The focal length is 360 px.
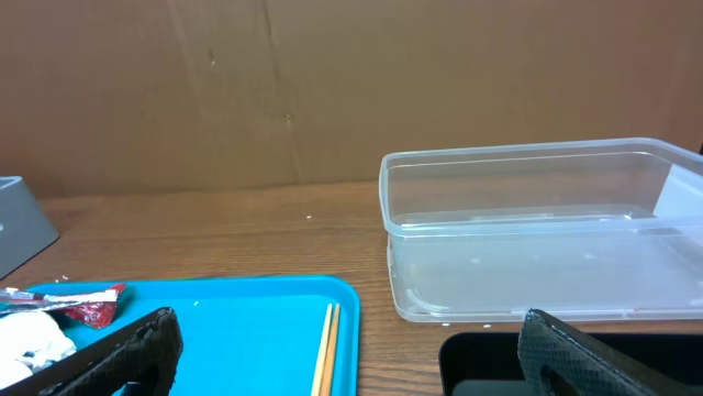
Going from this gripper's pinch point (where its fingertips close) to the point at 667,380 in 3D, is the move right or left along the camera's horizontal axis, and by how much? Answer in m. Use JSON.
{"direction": "right", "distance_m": 0.053}

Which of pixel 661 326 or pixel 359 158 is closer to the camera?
pixel 661 326

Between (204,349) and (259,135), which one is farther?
(259,135)

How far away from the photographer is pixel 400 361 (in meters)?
0.299

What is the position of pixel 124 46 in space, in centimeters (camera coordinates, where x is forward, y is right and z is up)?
(56.4, -35.7, 23.9)

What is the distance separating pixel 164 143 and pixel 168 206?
114 millimetres

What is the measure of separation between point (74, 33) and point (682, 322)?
2.788 ft

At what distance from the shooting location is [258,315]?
36.1 centimetres

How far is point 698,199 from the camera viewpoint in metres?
0.354

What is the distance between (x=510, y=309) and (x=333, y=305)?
0.557ft

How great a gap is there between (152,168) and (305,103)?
326 millimetres

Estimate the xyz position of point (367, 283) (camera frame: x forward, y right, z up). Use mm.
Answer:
(394, 21, -96)

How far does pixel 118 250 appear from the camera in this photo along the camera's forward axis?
50.9 centimetres

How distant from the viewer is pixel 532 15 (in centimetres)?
50.1

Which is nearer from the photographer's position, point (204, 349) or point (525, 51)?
point (204, 349)

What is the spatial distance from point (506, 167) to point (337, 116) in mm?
282

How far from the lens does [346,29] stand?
528mm

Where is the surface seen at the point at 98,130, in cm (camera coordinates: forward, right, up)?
(63.8, -45.1, 11.9)

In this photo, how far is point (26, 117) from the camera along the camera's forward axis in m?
0.638

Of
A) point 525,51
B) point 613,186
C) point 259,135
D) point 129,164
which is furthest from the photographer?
point 129,164

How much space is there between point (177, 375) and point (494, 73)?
0.557 metres

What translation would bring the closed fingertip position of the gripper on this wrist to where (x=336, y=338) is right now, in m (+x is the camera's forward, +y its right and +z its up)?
(0.225, -0.010, -0.092)

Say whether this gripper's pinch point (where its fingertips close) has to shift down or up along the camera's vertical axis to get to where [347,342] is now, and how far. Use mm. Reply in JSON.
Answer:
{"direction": "down", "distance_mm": 95}

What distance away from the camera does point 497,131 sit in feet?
1.916

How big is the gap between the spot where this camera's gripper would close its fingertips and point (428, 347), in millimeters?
245

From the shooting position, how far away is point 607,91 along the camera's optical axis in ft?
1.777

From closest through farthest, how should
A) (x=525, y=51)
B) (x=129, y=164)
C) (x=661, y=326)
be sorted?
(x=661, y=326) < (x=525, y=51) < (x=129, y=164)
